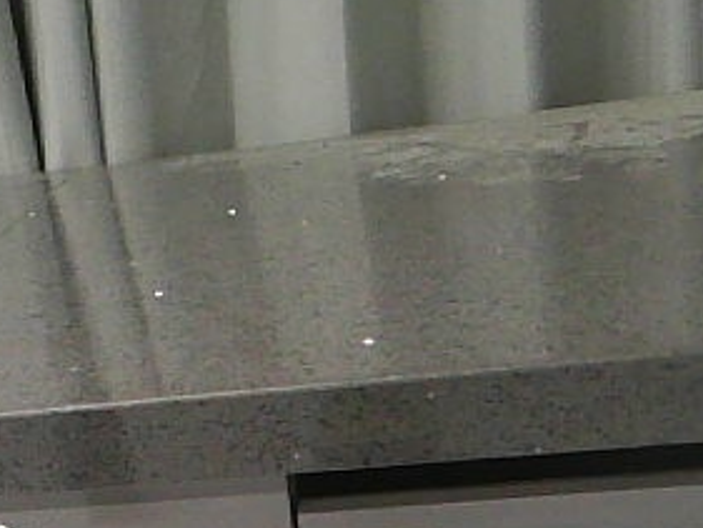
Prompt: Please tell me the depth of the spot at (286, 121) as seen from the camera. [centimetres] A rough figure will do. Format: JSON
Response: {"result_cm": 114}

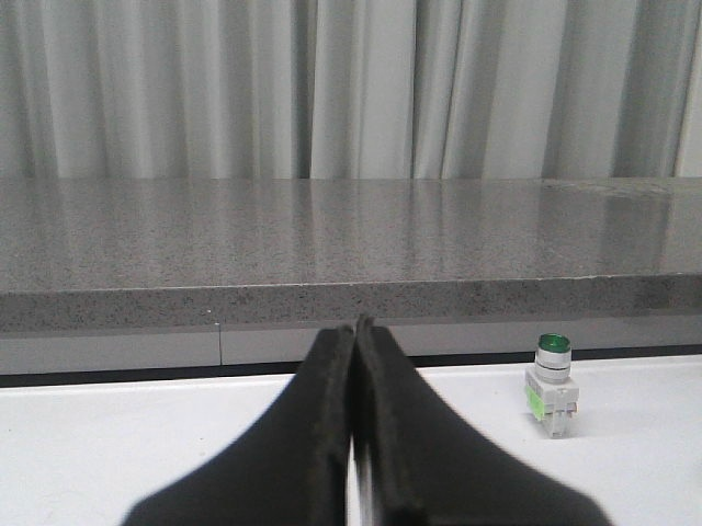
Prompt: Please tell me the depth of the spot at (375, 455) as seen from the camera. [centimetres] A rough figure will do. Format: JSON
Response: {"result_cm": 8}

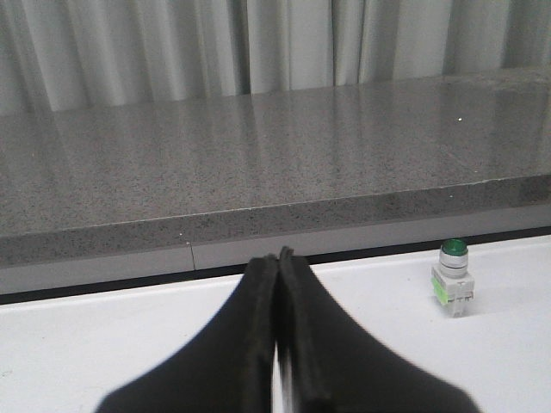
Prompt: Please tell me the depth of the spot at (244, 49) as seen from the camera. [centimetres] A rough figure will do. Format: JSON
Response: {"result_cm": 106}

